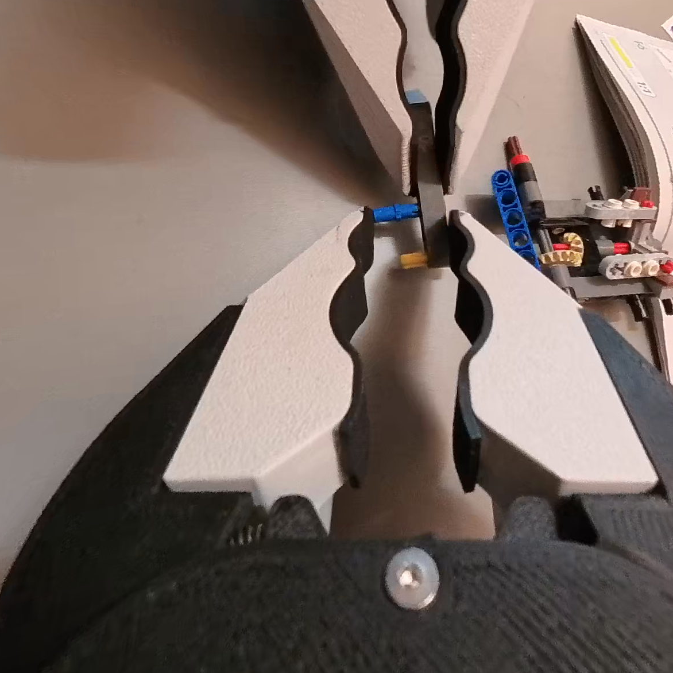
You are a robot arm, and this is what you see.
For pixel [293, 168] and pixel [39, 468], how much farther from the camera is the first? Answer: 2.3 cm
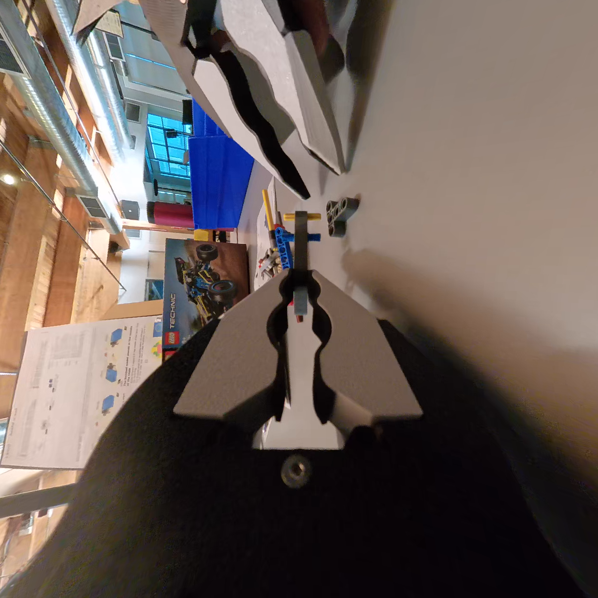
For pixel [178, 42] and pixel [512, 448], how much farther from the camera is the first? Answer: 7.5 cm
